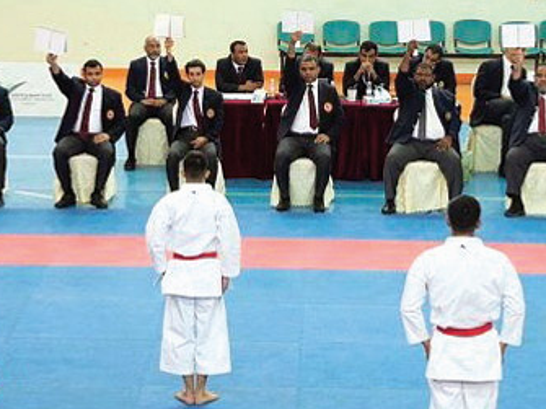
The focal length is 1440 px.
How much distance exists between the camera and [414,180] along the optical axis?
15328mm

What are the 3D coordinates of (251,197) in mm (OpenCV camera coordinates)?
(-240, -74, 16367)

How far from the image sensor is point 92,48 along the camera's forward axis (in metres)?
25.1

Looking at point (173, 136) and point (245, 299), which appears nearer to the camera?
point (245, 299)

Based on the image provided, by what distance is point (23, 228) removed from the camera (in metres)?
14.6

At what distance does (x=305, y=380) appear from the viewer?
10210 millimetres

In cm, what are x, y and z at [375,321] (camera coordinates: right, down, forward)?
(83, 94, 1160)

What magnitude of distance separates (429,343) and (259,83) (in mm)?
10170

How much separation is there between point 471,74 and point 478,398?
17.4 metres

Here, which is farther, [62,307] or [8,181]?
[8,181]

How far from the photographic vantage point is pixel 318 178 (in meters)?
15.5

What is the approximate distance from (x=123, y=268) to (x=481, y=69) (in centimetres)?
620

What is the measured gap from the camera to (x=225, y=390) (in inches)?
394

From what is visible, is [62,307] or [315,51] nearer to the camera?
[62,307]

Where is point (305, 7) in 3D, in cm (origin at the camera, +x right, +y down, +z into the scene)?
(56, -335, 2463)

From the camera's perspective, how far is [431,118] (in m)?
15.5

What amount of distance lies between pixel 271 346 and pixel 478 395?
128 inches

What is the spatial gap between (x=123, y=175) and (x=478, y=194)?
14.1 ft

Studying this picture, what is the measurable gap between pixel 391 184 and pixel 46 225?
3.66 m

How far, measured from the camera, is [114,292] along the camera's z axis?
1235cm

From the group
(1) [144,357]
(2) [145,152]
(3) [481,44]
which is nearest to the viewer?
(1) [144,357]

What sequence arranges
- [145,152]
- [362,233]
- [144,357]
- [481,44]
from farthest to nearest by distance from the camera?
[481,44], [145,152], [362,233], [144,357]

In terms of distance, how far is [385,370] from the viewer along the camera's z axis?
10.4m
